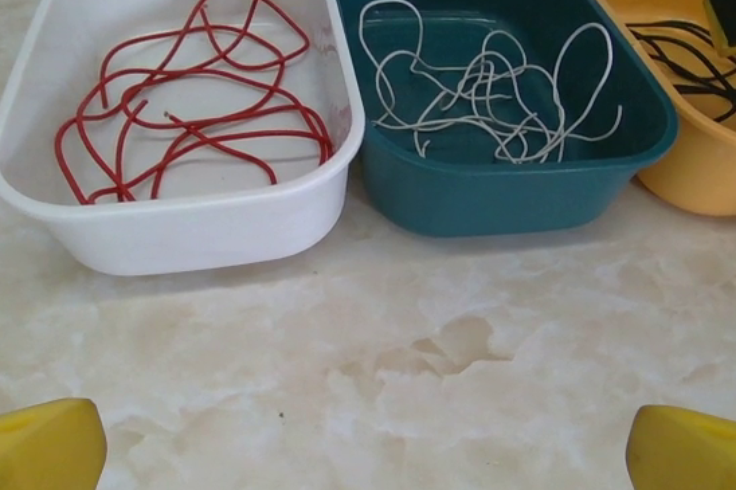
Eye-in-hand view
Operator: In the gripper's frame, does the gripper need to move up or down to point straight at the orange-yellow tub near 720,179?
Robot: down
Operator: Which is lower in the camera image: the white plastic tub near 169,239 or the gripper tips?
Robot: the gripper tips
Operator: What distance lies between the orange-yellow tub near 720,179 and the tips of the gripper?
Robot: 264 mm
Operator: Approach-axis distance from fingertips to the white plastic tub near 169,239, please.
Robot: 127 mm
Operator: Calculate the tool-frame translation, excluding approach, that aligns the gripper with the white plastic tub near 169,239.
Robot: 82 mm left; 26 mm down
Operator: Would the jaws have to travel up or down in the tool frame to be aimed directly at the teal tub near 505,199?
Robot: down
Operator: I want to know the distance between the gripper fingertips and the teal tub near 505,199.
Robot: 176 mm
